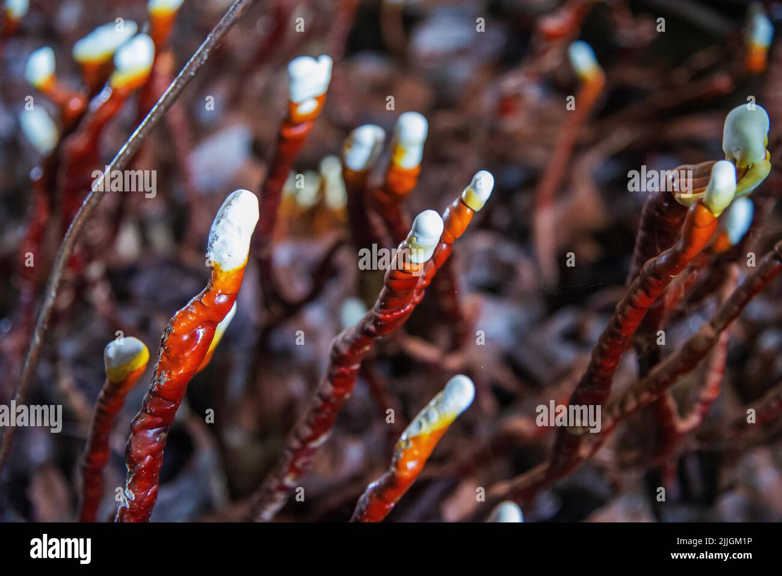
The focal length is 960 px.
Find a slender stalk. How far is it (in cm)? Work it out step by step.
Location: (365, 337)
Endpoints: (252, 518), (482, 171)
Size in the image = √((482 - 252)² + (518 - 171)²) = 416 px
Real size ≈ 12.0 cm
Depth = focal length · real size / size in the image = 960 · 12.0 / 416 = 27.7 cm
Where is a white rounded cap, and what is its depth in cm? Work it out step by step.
Location: (233, 230)
Endpoints: (221, 268), (245, 190)
Size in the image = √((245 - 221)² + (268 - 190)²) = 82 px
Real size ≈ 2.0 cm
Depth = focal length · real size / size in the image = 960 · 2.0 / 82 = 23.4 cm
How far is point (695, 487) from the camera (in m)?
0.353
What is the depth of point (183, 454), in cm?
36.3
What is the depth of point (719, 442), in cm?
34.8
